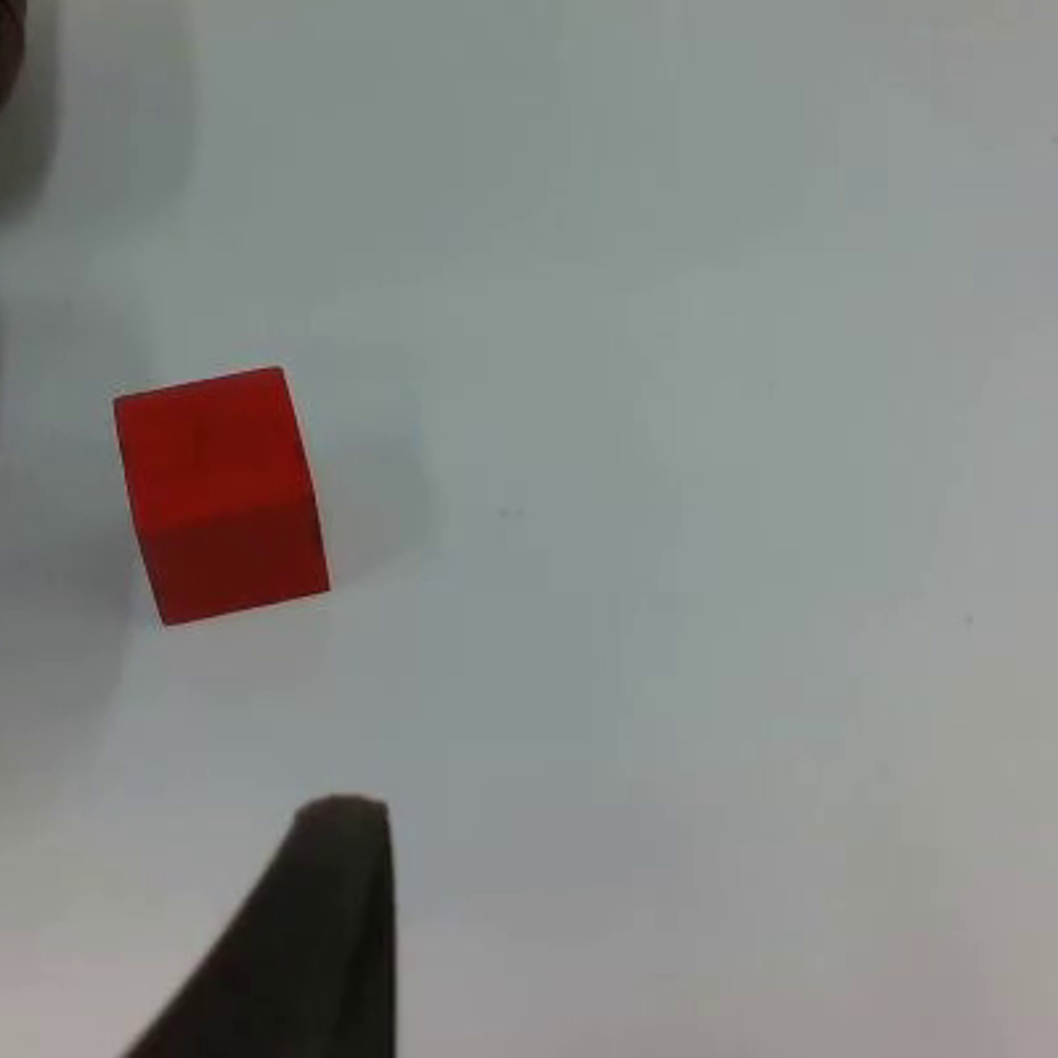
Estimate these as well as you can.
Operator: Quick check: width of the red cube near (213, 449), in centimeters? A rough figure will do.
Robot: Approximately 5 centimeters
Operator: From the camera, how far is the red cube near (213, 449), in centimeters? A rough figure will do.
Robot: Approximately 44 centimeters
